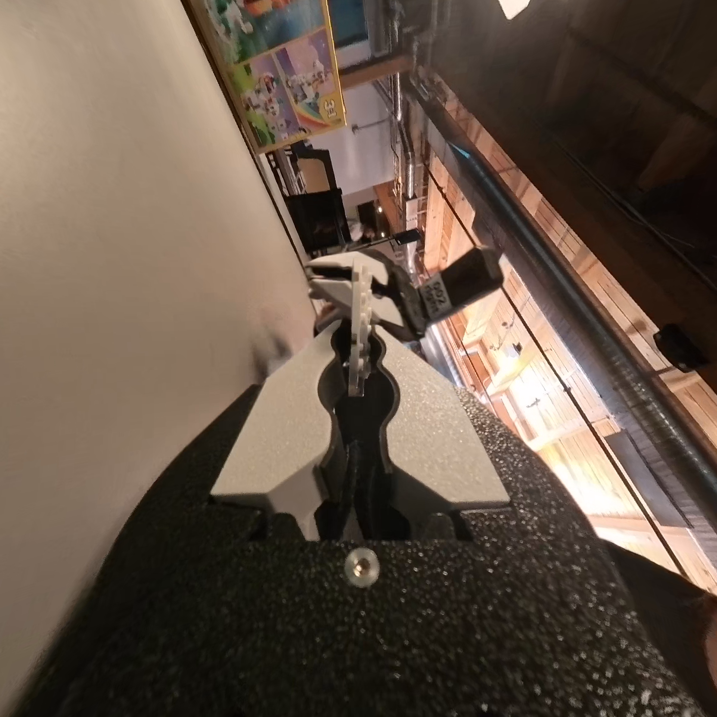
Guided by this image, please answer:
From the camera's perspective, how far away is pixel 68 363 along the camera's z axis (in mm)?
70

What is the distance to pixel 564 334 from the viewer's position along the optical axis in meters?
2.654

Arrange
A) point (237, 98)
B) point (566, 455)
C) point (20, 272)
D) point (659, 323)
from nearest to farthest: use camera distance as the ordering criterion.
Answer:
1. point (20, 272)
2. point (237, 98)
3. point (659, 323)
4. point (566, 455)

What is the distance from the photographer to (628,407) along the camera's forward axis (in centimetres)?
223.8

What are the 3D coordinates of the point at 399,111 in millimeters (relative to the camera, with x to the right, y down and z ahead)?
(651, -3895, 4743)

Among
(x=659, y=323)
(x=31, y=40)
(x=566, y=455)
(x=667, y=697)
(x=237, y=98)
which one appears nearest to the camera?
(x=667, y=697)

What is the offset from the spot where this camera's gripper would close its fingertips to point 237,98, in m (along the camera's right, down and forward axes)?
(-0.155, -0.319, 0.234)

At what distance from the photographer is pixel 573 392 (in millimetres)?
3805

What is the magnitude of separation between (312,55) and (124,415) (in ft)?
1.581

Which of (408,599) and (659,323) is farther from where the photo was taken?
(659,323)

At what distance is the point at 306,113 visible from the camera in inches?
16.54

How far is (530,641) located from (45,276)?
4.62 inches

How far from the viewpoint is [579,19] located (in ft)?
7.449

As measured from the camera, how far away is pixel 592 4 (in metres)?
2.203

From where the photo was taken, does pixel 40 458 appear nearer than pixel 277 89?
Yes

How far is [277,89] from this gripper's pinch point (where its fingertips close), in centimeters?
42.1

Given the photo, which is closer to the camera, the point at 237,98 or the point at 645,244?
the point at 237,98

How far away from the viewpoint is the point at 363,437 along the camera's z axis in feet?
0.841

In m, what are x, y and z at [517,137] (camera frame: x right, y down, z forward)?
(1.559, -2.177, 2.959)

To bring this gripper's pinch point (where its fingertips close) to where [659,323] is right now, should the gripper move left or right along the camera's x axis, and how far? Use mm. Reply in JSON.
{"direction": "right", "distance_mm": 2100}

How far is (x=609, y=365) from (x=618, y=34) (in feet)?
8.392

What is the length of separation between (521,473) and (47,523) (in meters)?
0.097

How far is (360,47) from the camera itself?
15.696 ft

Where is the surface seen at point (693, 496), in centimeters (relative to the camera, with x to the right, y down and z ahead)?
(217.2, 89.3, 195.2)

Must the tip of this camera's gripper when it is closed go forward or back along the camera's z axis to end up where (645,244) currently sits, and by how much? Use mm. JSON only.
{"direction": "forward", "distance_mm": 2055}

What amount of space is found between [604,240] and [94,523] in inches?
124.44

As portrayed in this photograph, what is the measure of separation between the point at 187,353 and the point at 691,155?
322.5cm
